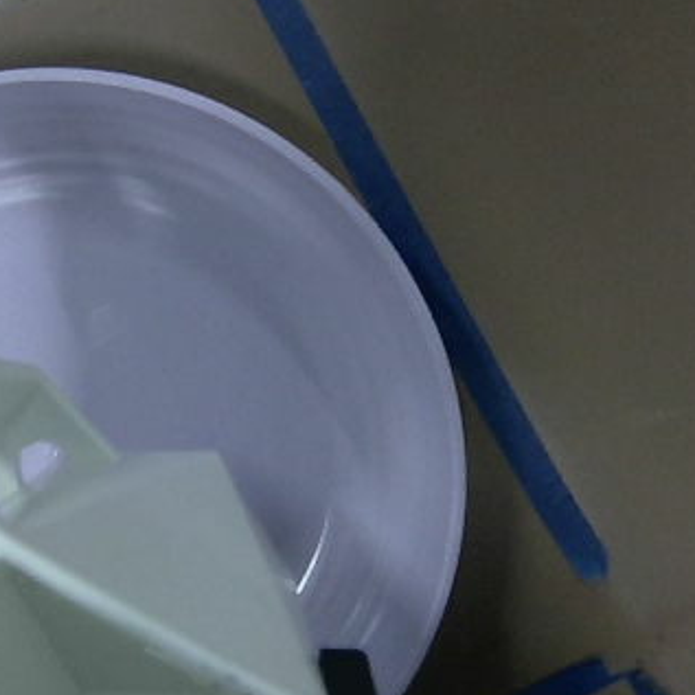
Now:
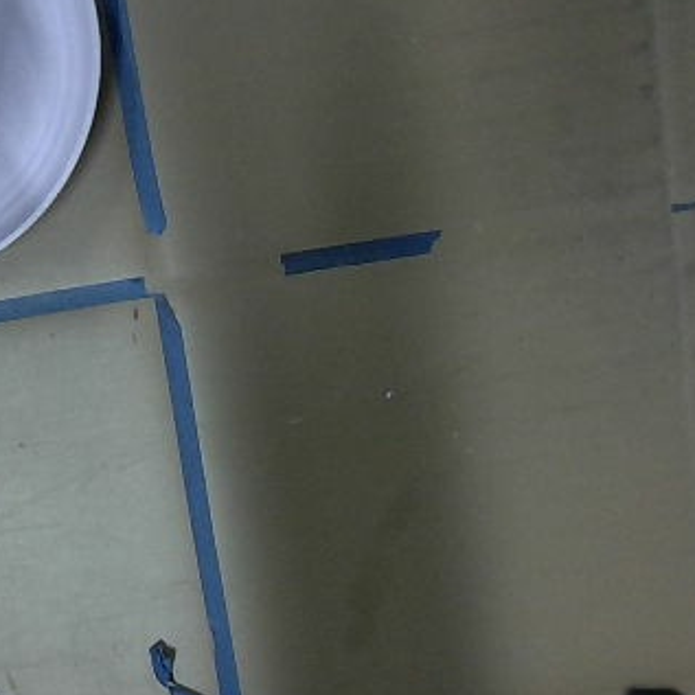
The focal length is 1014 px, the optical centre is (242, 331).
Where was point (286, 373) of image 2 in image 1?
out of view
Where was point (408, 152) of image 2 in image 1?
out of view
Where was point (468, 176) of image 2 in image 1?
out of view
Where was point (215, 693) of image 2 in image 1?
out of view
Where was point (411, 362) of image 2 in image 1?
out of view
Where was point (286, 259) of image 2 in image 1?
out of view
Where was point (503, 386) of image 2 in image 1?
out of view
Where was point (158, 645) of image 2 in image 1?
out of view
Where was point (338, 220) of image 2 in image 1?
out of view
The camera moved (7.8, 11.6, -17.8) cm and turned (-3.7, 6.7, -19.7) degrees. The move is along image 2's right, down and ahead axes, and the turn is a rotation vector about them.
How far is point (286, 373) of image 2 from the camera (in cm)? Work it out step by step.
Match in image 1: out of view, so can't triangulate
Estimated depth ≈ 47.5 cm
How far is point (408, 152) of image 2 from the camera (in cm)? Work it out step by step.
Match in image 1: out of view, so can't triangulate
Estimated depth ≈ 46.1 cm
